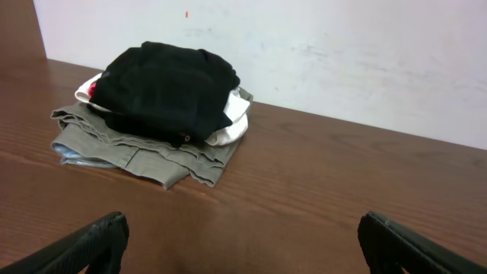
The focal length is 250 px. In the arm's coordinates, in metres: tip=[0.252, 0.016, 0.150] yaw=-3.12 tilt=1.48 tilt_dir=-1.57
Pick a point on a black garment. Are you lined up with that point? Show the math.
Black garment: at (167, 84)
Spot straight below the gripper: below the image
Error right in the image ≈ -0.102 m
Error up in the image ≈ 0.274 m
Image right, in the arm's axes = (cos(yaw), sin(yaw)) = (cos(-3.12), sin(-3.12)) = (-1.000, -0.022)
Image up, in the arm's axes = (-sin(yaw), cos(yaw)) = (0.022, -1.000)
Move = error right · image right + error up · image up = -0.102 · (-1.000, -0.022) + 0.274 · (0.022, -1.000) = (0.108, -0.272) m
Goal = tip + move = (0.252, 0.016) + (0.108, -0.272) = (0.360, -0.256) m
Distance to move = √(0.108² + (-0.272)²) = 0.293 m
Lined up (within 0.02 m)? 0.293 ≥ 0.02, so no
